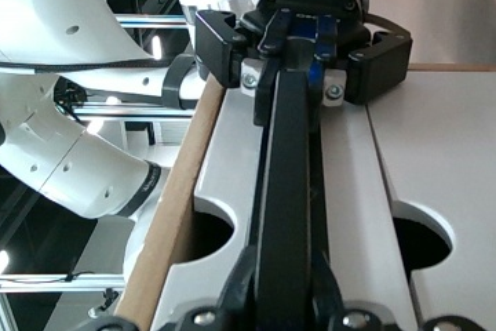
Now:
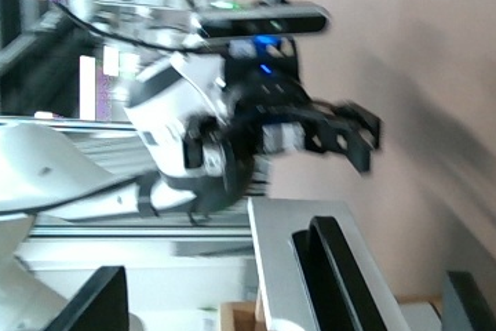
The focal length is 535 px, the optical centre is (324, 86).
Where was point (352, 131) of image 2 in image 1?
moved
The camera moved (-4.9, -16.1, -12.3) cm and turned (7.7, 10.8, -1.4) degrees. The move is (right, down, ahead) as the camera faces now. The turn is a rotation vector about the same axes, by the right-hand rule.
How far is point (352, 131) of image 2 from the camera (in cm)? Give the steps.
In image 1: it moved, so can't triangulate
Estimated depth ≈ 41.8 cm
